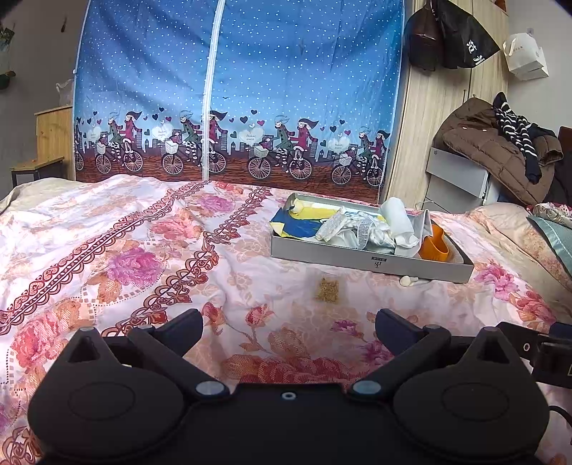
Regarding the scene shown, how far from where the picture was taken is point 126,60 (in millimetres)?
856

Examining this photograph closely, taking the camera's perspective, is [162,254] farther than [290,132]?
No

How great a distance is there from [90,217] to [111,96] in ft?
3.072

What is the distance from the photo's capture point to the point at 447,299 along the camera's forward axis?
13.15 inches

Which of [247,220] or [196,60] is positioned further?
[196,60]

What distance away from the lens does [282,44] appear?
883mm

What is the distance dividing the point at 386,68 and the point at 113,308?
1.292 m

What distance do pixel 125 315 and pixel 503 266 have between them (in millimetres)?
703

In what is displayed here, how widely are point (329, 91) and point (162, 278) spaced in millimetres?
1024

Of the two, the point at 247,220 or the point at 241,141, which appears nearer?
the point at 247,220

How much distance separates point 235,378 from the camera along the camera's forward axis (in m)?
0.207

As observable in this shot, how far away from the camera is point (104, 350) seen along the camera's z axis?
0.067 metres

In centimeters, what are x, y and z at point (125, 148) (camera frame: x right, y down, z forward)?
(-79.5, -46.8, 105.9)

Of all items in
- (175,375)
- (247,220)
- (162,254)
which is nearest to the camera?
(175,375)

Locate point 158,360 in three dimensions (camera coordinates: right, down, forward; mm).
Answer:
(-40, 35, 69)

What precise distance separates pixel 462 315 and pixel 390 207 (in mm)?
198

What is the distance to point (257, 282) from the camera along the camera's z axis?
13.29 inches

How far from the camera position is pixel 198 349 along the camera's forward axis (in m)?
0.225

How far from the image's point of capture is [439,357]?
0.248 feet

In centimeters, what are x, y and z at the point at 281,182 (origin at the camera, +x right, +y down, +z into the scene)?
(-3.4, -27.8, 117.0)

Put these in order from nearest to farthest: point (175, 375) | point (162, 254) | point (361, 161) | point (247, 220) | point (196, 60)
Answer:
point (175, 375)
point (162, 254)
point (247, 220)
point (196, 60)
point (361, 161)

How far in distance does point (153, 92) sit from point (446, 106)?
139.8 cm

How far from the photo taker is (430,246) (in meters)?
0.402
